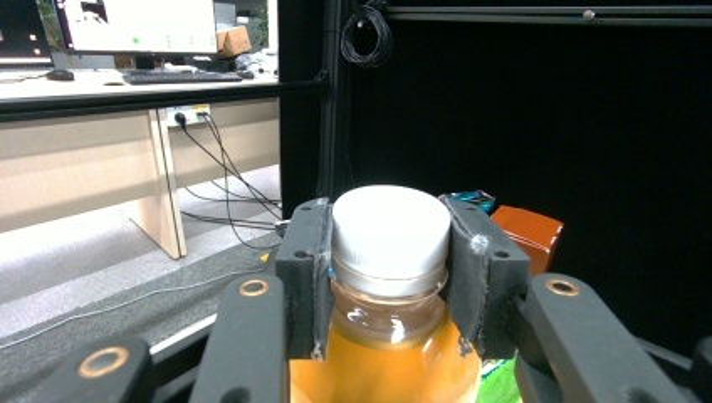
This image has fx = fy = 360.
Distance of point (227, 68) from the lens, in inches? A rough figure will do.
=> 73 inches
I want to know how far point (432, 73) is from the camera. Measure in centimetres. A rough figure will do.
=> 114 centimetres
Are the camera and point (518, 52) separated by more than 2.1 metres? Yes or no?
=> No
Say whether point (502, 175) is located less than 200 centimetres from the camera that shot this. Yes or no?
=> Yes
